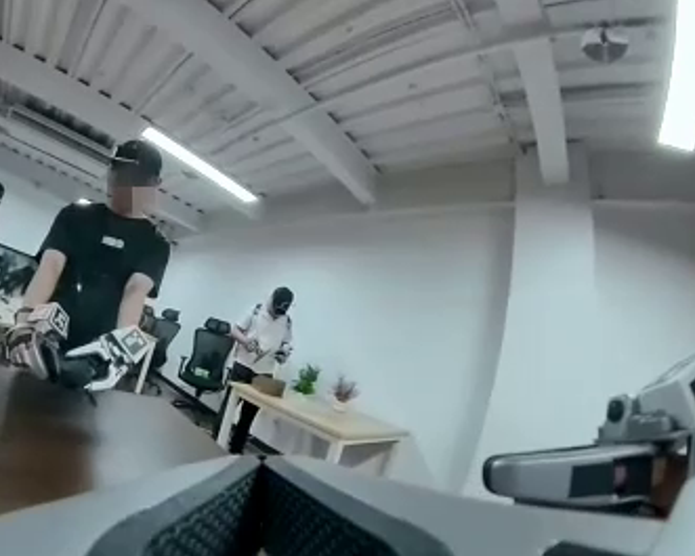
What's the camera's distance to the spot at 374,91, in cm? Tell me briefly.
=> From the viewpoint of this photo, the spot at 374,91 is 224.8 centimetres away.
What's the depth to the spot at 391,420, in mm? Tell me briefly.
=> In camera coordinates, the spot at 391,420 has a depth of 2432 millimetres.
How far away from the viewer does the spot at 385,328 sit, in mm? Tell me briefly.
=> The depth of the spot at 385,328 is 2745 millimetres.
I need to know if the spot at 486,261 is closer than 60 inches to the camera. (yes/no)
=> no
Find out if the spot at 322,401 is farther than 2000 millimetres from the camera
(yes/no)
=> yes
